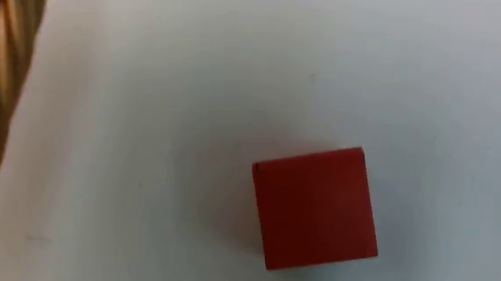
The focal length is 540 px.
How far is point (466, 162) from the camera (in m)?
0.268
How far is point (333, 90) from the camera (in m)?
0.273
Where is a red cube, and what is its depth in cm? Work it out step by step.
Pixel: (313, 196)
Opposite edges: (260, 217), (369, 201)
Size in pixels = √((369 − 260)² + (217 − 201)²) = 110 px
Actual size ≈ 4.5 cm
Distance from the camera = focal length × actual size ÷ size in pixels = 540 × 4.5 ÷ 110 = 22.1 cm
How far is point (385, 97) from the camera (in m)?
0.271
